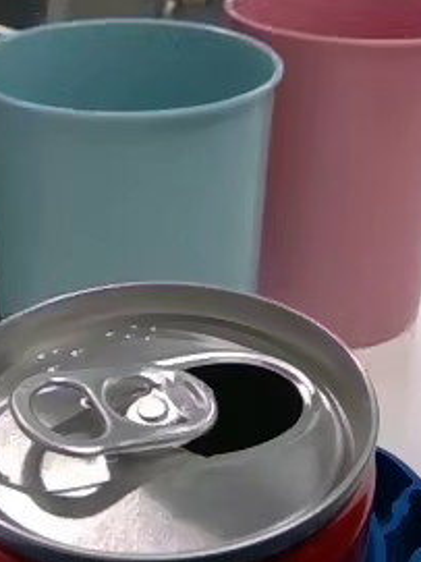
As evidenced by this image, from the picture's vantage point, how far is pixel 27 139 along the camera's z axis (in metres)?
0.365

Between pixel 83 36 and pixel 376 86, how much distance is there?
0.582ft

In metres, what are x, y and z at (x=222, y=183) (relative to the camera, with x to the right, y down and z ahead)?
(0.006, -0.047, 0.389)

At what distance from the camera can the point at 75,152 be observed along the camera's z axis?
35.9 cm

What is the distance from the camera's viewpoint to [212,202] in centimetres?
38.9

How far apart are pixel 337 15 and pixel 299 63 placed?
0.149 m

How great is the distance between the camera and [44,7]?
4.701m

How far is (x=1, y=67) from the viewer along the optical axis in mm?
434

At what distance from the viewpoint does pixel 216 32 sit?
0.468 metres

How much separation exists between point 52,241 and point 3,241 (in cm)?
4.2

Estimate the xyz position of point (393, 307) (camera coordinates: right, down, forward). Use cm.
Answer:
(12.7, 1.7, 58.3)

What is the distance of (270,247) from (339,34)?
178 mm

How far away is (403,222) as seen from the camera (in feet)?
1.780

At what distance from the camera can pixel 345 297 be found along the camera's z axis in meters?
0.561

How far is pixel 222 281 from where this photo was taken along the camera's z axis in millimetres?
424

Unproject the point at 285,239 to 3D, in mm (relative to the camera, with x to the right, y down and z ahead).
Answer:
(49, -29, 544)
